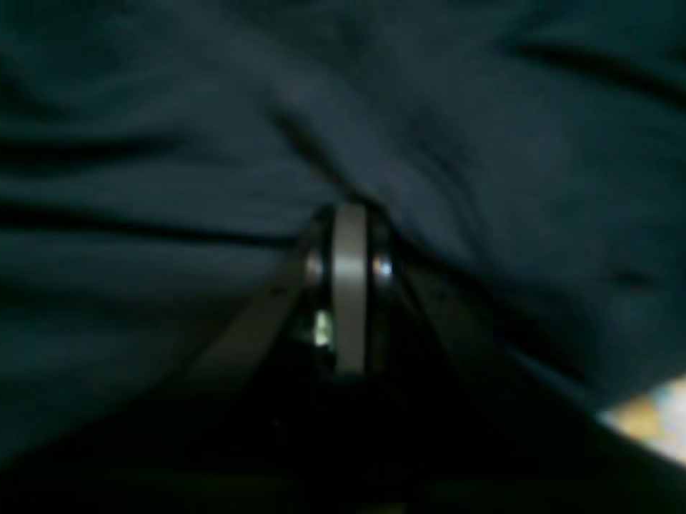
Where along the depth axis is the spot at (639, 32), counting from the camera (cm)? 11.9
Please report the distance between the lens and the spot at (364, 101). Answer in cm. 13.1
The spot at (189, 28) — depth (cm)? 14.3
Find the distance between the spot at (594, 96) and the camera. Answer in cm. 11.9
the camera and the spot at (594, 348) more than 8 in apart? nope
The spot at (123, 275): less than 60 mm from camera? nope
